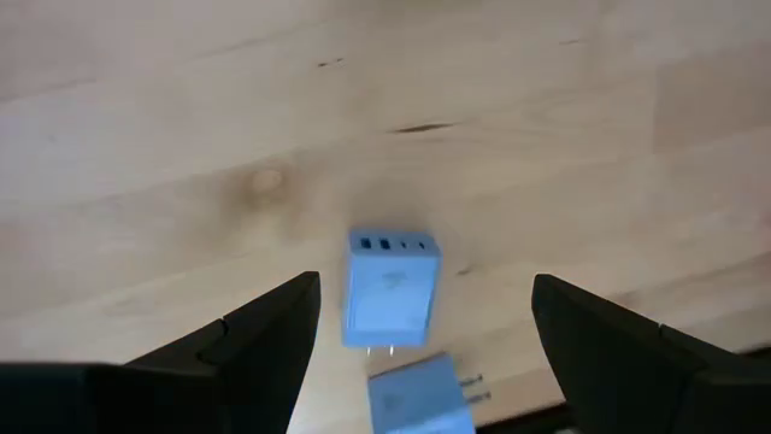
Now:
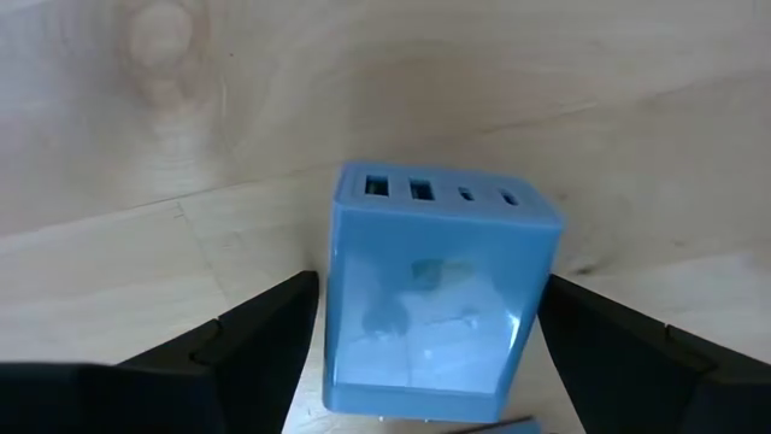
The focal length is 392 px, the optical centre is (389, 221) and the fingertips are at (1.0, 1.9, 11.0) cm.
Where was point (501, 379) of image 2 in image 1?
[425, 323]
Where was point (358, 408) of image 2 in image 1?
[358, 341]
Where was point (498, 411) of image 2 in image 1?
[422, 338]
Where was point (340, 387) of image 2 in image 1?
[350, 327]
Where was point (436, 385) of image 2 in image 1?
[395, 327]
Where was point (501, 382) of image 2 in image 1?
[423, 323]
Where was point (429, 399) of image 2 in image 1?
[392, 334]
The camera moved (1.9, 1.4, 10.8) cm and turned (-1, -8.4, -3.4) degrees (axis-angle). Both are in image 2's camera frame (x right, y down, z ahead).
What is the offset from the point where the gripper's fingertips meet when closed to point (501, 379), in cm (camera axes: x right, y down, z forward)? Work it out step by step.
Match in image 1: (425, 323)
Lens distortion: small
Corrected for the turn = (425, 323) rotated by (1, 8.4, 3.4) degrees = (478, 322)
Shift in y = 322 - 379 = -57 px
Pixels from centre = 322 - 221 = 101 px
Depth = (focal length · move down - pixels from centre · move ahead) / shift = (392 · 1.4 - 101 · 10.8) / (-57) = (548.8 - 1090.8) / (-57) = -542 / (-57) = 9.5 cm
Right of the camera = (x - centre x) · depth / focal length = (501 - 389) · 9.5 / 392 = 2.7 cm
Down from the camera = (y - centre y) · depth / focal length = (379 - 221) · 9.5 / 392 = 3.8 cm
Offset = (right, down, depth) - fingertips = (2.7, 3.8, 9.5) - (1.0, 1.9, 11.0) = (1.7, 1.9, -1.5) cm
Is that point where the fingertips would close? maybe
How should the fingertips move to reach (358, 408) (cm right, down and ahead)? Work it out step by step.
Match in image 1: (358, 341)
Lens distortion: small
Corrected for the turn = (358, 341) rotated by (1, 8.4, 3.4) degrees = (409, 333)
Shift in y = 333 - 408 = -75 px
Pixels from centre = 333 - 221 = 112 px
Depth = (focal length · move down - pixels from centre · move ahead) / shift = (392 · 1.4 - 112 · 10.8) / (-75) = (548.8 - 1209.6) / (-75) = -660.8 / (-75) = 8.8 cm
Right of the camera = (x - centre x) · depth / focal length = (358 - 389) · 8.8 / 392 = -0.7 cm
Down from the camera = (y - centre y) · depth / focal length = (408 - 221) · 8.8 / 392 = 4.2 cm
Offset = (right, down, depth) - fingertips = (-0.7, 4.2, 8.8) - (1.0, 1.9, 11.0) = (-1.7, 2.3, -2.2) cm
Is that point where the fingertips would close? maybe
